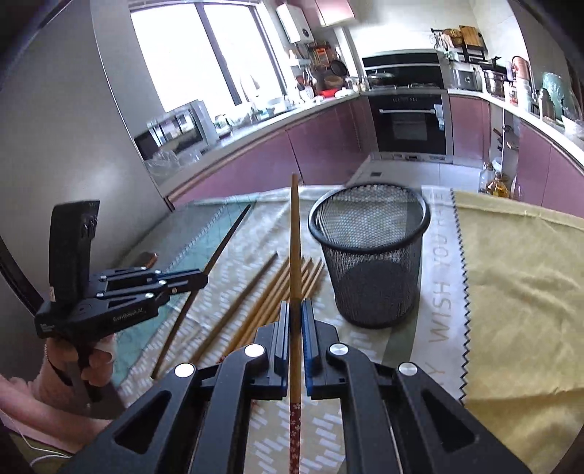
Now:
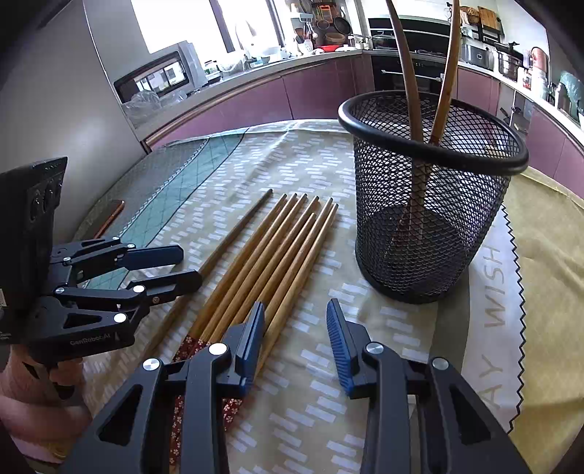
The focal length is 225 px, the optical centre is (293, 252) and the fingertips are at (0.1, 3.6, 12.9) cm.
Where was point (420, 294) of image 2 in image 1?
[376, 322]
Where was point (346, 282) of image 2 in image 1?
[328, 317]
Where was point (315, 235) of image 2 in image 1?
[308, 286]
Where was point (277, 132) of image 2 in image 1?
[282, 201]
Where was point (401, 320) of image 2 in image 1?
[363, 340]
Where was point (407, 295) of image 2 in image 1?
[369, 323]
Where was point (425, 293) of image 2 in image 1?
[379, 321]
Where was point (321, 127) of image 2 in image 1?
[316, 194]
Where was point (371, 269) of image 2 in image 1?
[342, 307]
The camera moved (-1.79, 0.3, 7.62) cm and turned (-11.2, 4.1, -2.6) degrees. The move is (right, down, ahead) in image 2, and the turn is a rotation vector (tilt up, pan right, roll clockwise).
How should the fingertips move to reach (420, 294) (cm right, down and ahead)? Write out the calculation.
Same point in image 1: (376, 322)
Lens distortion: too large to triangulate
Depth: about 11.3 cm
Right of the camera: about 7.3 cm
Down from the camera: about 2.4 cm
Offset = (right, down, depth) - fingertips = (7.3, 2.4, 11.3) - (0.1, 3.6, 12.9) = (7.2, -1.2, -1.6) cm
Between the fingers? no
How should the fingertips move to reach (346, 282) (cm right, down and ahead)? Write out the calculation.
Same point in image 1: (328, 317)
Lens distortion: small
With the camera's turn undone = (328, 317) rotated by (11.2, -4.1, 2.6) degrees = (309, 272)
Shift in x = 309 - 346 = -37 px
Pixels from centre = 309 - 293 = 16 px
Depth = (focal length * move right - pixels from centre * move ahead) / shift = (225 * (-1.79) - 16 * 7.62) / (-37) = (-402.75 - 121.92) / (-37) = -524.67 / (-37) = 14.2 cm
Right of the camera: about 3.5 cm
Down from the camera: about 1.9 cm
Offset = (right, down, depth) - fingertips = (3.5, 1.9, 14.2) - (0.1, 3.6, 12.9) = (3.4, -1.7, 1.3) cm
Between the fingers? no
